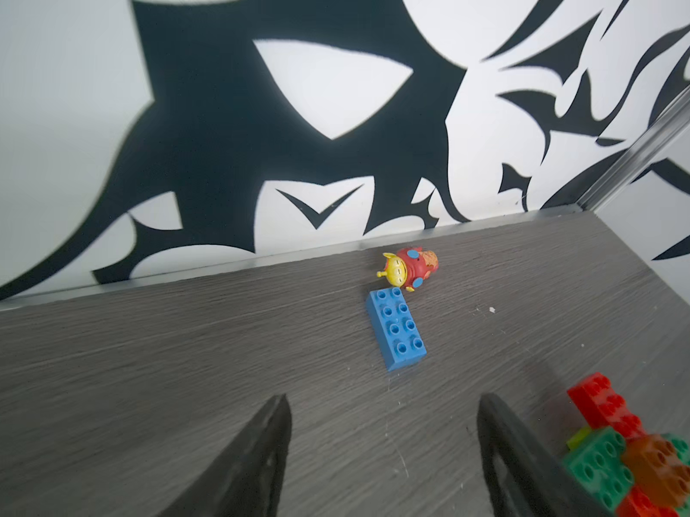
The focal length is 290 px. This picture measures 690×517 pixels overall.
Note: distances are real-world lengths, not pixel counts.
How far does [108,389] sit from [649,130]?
0.78 m

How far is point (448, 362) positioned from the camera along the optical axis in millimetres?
270

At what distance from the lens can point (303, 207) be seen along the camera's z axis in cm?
29.3

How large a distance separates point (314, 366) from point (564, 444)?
23.3cm

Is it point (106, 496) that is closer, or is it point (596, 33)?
point (106, 496)

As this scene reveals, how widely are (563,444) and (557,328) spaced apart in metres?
0.13

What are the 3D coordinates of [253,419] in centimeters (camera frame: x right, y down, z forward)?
(-2.4, 4.1, 8.4)

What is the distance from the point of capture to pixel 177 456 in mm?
195

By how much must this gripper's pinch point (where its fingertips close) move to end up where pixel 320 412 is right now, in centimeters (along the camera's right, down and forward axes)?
(-2.9, 6.0, 12.6)

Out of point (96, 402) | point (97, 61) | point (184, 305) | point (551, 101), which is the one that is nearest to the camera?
point (97, 61)

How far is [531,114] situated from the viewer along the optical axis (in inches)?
12.45

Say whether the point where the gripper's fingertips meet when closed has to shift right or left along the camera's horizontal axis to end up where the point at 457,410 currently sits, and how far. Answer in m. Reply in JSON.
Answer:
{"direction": "right", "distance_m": 0.087}

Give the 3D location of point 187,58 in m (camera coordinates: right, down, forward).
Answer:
(-0.092, -0.112, 0.180)

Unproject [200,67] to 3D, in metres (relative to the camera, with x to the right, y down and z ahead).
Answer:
(-0.087, -0.110, 0.186)

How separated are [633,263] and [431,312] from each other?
1.510 ft

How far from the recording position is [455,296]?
1.069ft

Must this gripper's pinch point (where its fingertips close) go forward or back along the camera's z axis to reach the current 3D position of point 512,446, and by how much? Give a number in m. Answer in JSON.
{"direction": "back", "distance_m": 0.028}

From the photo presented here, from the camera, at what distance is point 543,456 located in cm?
6.3

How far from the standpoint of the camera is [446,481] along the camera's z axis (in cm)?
21.1

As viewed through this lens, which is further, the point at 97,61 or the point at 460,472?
the point at 460,472

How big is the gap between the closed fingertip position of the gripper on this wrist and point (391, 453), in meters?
0.15

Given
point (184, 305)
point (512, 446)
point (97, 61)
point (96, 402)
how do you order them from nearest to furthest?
point (512, 446), point (97, 61), point (96, 402), point (184, 305)

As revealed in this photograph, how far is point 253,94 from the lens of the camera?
0.21 meters

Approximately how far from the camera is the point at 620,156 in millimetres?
476

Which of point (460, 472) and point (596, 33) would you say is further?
point (596, 33)

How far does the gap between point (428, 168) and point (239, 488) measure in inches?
12.31

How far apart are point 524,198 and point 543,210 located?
0.296 feet
